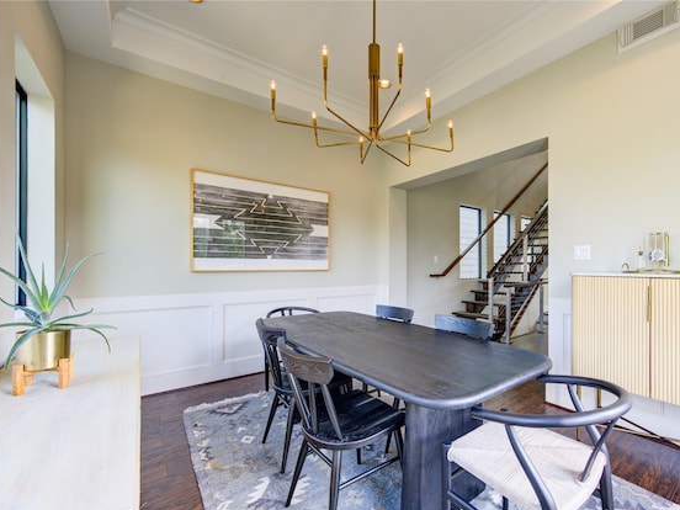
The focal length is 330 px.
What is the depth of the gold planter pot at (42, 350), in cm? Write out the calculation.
Edge pixels: (16, 355), (70, 347)
Real span ~ 19.2 cm
Span in the image = sqrt((70 - 16)**2 + (355 - 347)**2) = 55 px
Distance from the camera = focal length * real span / span in the image = 330 * 19.2 / 55 = 115.2 cm
